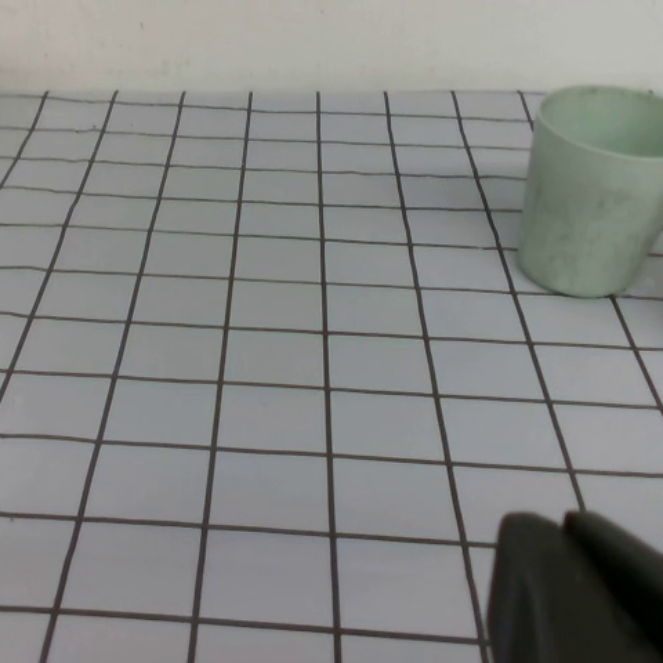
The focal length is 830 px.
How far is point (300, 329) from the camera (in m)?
0.370
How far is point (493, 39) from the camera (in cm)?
52.3
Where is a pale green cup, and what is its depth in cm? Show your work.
Position in the image: (590, 185)
Edges: (585, 298), (608, 87)
Size in pixels = √((608 - 585)² + (298 - 87)²) = 212 px
Physical size ≈ 9.8 cm
Distance from the camera = focal length × physical size / size in pixels = 830 × 9.8 / 212 = 38.4 cm
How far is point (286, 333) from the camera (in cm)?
36.8
